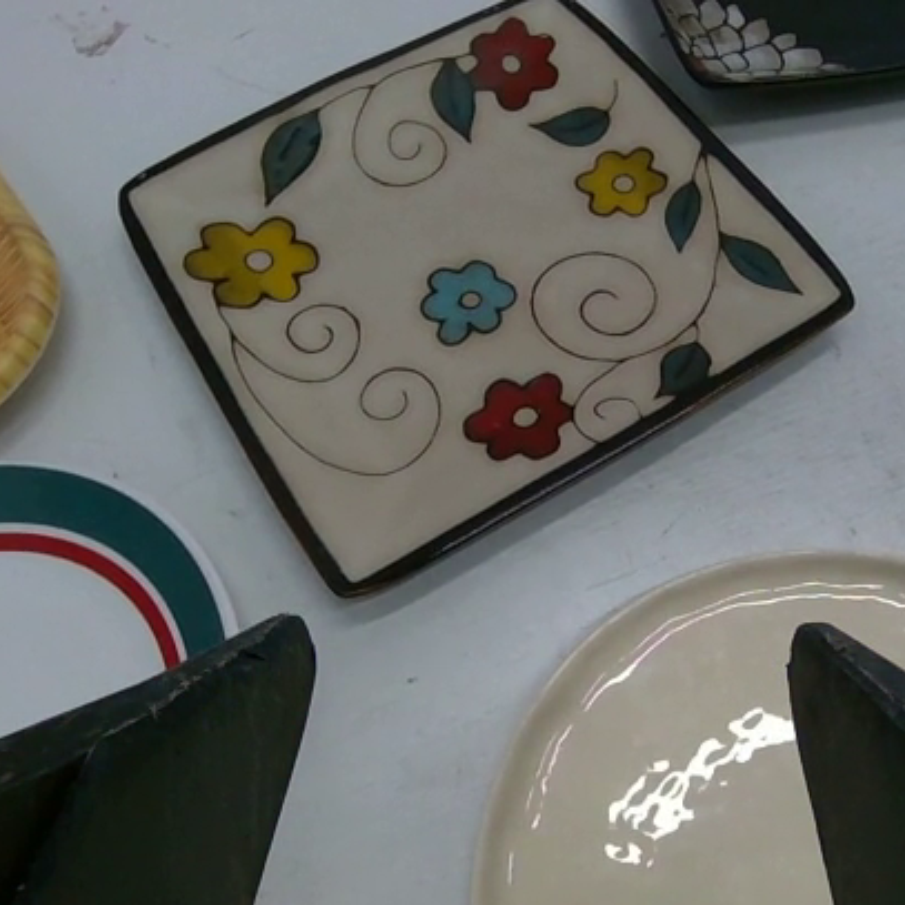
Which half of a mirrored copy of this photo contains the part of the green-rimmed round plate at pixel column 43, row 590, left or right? right
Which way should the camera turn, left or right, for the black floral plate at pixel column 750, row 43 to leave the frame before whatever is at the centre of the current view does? left
